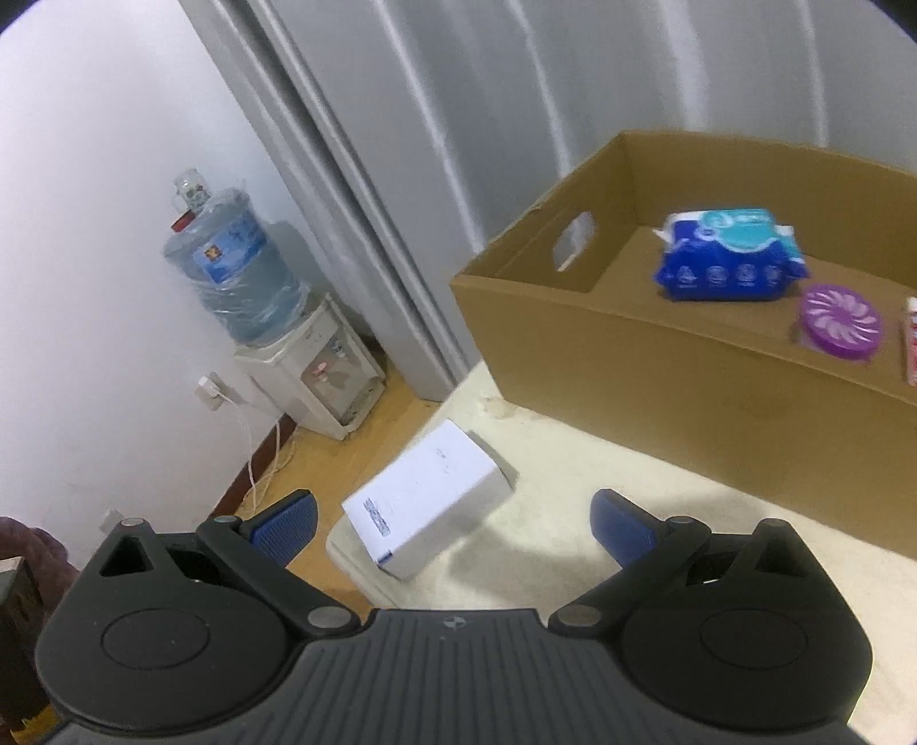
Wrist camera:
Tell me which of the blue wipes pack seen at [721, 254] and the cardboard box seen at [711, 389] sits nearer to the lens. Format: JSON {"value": "cardboard box"}
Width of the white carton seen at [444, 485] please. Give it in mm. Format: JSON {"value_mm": 66}
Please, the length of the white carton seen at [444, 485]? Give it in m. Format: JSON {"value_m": 0.096}
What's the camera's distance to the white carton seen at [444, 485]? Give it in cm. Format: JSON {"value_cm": 25.9}
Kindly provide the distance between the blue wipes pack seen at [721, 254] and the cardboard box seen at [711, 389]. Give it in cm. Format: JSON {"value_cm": 17.7}
